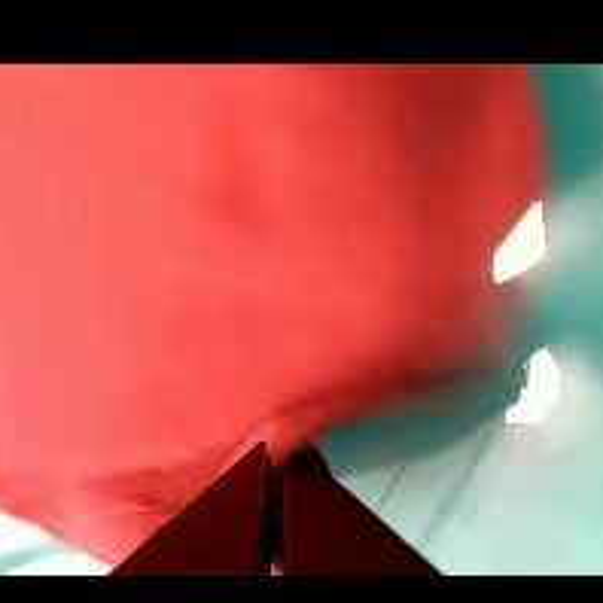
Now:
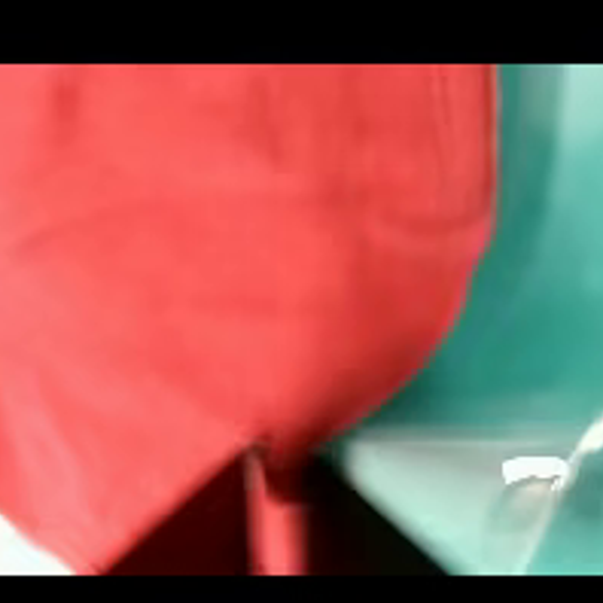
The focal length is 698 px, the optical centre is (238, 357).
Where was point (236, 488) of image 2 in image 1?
on the gripper
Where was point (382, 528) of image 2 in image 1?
on the gripper
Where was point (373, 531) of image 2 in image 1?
on the gripper
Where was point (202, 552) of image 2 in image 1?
on the gripper
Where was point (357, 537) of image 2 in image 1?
on the gripper
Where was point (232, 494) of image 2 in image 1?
on the gripper
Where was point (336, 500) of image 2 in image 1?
on the gripper
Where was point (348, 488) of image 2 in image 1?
on the gripper
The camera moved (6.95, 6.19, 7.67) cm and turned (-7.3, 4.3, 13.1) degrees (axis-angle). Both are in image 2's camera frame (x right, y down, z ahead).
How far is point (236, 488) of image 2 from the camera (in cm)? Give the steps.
Same point in image 1: it moves with the camera, so can't triangulate
Depth ~ 13.7 cm
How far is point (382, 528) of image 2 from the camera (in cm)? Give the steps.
Same point in image 1: it moves with the camera, so can't triangulate
Depth ~ 11.9 cm
